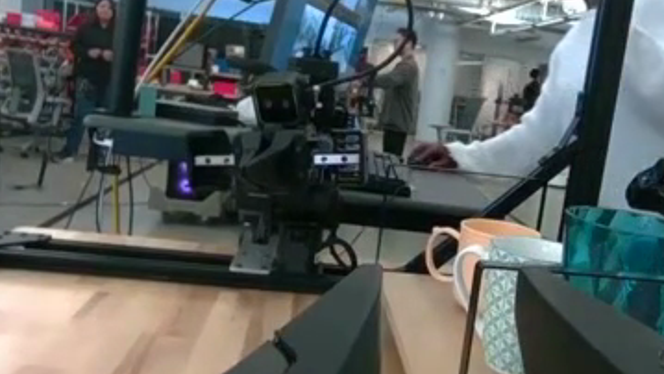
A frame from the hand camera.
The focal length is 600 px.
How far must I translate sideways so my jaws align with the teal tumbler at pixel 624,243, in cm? Right by 12.5 cm.
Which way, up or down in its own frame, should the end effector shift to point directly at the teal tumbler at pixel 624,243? Down.
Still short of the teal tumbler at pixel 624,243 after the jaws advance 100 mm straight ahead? Yep.
